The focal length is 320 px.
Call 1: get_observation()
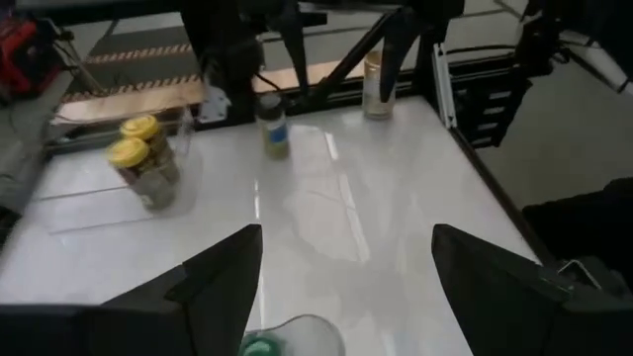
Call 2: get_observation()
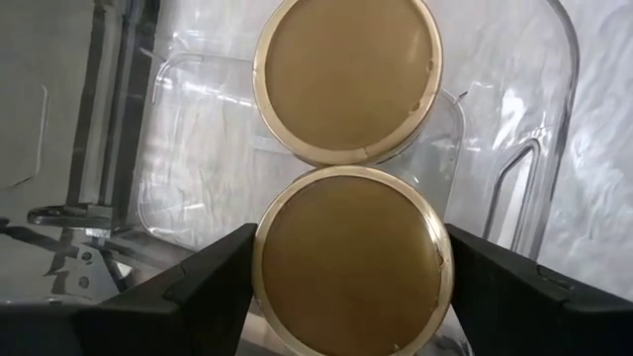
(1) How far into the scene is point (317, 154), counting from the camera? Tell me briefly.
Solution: The distance between the lens and point (317, 154) is 99 mm.
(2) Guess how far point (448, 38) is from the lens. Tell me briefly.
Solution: In camera coordinates, point (448, 38) has a depth of 195 mm.
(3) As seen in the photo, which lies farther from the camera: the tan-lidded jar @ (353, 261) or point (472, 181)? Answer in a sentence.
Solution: Comparing the tan-lidded jar @ (353, 261) with point (472, 181), the object at greater depth is point (472, 181).
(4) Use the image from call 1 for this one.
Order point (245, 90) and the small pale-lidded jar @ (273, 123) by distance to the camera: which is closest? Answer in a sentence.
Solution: Between point (245, 90) and the small pale-lidded jar @ (273, 123), the lens is nearest to the small pale-lidded jar @ (273, 123).
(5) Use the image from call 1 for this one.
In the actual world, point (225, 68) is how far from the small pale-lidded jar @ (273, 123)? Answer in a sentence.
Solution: A straight line from point (225, 68) to the small pale-lidded jar @ (273, 123) would be 129 mm long.
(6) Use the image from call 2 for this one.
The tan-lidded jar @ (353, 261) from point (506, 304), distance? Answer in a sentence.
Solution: The vector from the tan-lidded jar @ (353, 261) to point (506, 304) has a length of 37 mm.
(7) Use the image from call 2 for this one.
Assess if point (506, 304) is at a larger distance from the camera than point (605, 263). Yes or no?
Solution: No
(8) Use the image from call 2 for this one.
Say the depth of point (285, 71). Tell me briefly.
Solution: Looking through the camera, point (285, 71) is about 102 mm away.
